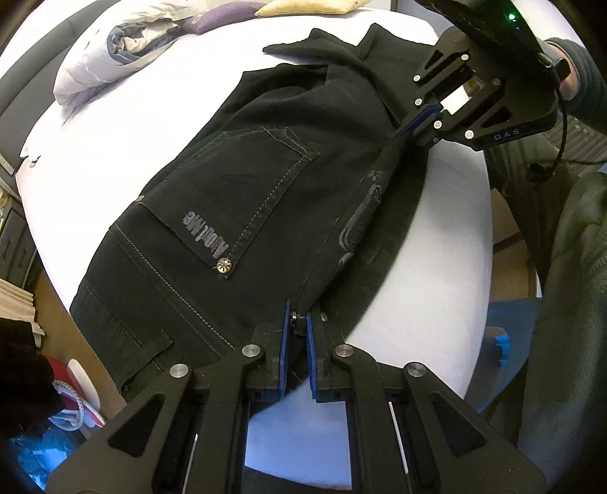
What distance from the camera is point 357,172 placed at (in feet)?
0.548

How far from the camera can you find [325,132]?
181 mm

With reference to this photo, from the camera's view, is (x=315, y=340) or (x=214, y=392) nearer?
(x=214, y=392)

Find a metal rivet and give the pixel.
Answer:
(224, 265)

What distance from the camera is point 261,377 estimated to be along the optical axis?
0.066 m

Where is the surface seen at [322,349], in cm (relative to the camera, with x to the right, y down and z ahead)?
(0.9, 3.8, 8.0)

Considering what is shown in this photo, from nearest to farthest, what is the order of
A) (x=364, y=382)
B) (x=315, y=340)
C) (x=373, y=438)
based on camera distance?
(x=373, y=438) → (x=364, y=382) → (x=315, y=340)

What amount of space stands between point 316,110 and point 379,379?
0.657 feet

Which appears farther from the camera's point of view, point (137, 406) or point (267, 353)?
point (267, 353)

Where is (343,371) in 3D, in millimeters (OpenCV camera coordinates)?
(15, 41, 69)

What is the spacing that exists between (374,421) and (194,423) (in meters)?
0.054

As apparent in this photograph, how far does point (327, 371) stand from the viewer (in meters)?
0.069

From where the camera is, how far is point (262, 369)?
0.228 ft

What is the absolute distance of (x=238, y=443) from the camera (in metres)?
0.040

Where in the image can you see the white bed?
[113,160]

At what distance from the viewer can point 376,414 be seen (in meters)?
0.047

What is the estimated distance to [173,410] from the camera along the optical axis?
4.4 cm

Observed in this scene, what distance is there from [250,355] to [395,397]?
52 millimetres
